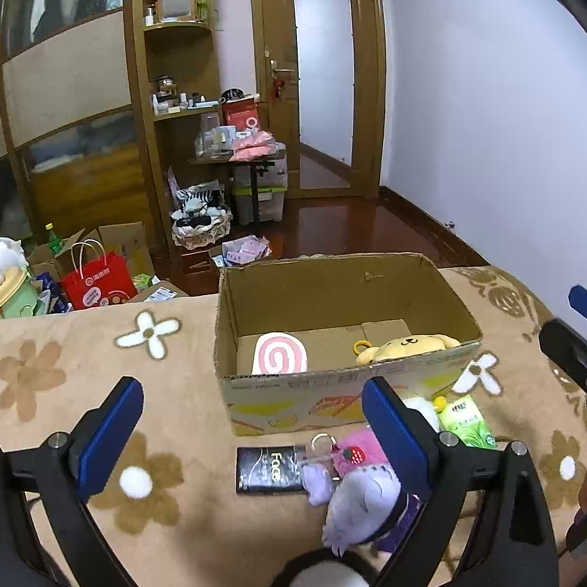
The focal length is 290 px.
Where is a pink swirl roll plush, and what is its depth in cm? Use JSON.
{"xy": [280, 354], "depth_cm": 27.4}
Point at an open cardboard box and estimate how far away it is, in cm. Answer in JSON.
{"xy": [348, 404], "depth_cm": 23.6}
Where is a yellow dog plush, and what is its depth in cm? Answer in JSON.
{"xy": [404, 347], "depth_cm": 25.2}
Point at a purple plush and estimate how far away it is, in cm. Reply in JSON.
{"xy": [363, 507], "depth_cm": 14.6}
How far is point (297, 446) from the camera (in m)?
0.233
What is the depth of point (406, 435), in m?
0.071
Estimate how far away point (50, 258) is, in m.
0.908
